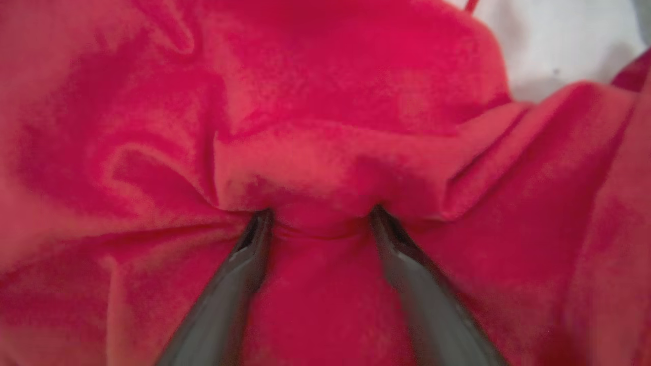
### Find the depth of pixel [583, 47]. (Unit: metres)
Roughly 0.095 metres from the viewpoint.

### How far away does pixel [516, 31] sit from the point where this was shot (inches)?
Its depth is about 3.9 inches.

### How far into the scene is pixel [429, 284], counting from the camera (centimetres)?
Its depth is about 6.4 centimetres.

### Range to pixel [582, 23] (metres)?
Maybe 0.095 metres.

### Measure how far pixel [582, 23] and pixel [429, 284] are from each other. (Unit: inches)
That's roughly 4.9 inches.

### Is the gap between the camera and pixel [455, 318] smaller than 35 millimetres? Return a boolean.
false

